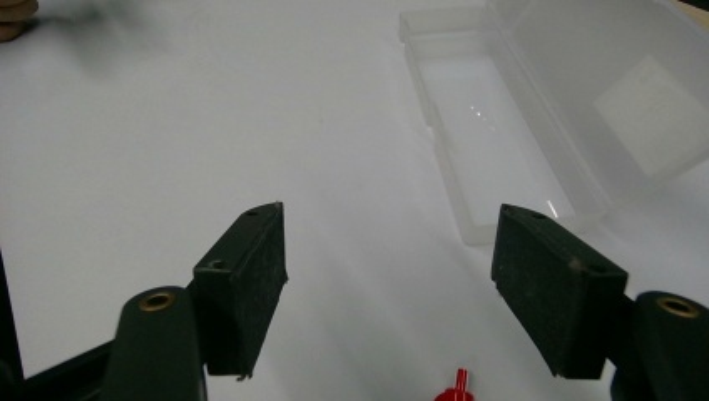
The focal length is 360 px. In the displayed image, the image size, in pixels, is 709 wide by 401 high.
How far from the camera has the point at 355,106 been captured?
265 mm

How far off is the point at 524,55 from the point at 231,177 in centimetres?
24.8

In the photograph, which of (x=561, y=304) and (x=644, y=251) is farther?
(x=644, y=251)

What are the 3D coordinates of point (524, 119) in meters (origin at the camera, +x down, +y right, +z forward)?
(-0.056, 0.118, 0.251)

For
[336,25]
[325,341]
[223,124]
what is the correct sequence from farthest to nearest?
[336,25], [223,124], [325,341]

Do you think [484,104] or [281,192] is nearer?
[281,192]

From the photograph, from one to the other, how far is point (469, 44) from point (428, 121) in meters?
0.105

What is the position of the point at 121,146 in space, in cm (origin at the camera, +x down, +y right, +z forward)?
(-3.8, -16.2, 25.2)

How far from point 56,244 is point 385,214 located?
0.191 meters

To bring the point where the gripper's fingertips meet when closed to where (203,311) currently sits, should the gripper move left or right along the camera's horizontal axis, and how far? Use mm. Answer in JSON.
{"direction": "left", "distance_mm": 37}

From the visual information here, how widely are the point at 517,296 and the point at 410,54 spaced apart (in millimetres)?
245

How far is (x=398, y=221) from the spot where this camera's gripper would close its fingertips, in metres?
0.097

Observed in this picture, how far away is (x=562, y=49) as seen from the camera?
0.884 feet

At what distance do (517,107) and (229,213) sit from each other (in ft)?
0.684

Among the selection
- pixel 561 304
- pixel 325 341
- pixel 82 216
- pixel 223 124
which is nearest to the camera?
pixel 561 304

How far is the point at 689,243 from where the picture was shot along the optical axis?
0.192 meters

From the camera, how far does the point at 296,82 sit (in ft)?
0.934

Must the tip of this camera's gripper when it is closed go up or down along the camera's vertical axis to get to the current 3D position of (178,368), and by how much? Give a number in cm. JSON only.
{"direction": "down", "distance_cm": 1.7}

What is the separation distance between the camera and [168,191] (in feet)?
0.746

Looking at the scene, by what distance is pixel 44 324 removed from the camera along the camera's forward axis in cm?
18.1

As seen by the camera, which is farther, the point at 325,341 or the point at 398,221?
the point at 398,221

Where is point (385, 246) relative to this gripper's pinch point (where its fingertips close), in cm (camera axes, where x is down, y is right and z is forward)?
(1.9, 0.8, 8.6)

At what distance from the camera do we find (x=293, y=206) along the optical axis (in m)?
0.217

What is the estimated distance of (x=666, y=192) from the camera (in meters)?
0.211

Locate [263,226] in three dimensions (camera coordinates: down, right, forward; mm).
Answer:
(6, -21, 85)

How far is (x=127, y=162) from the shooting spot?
0.796 feet
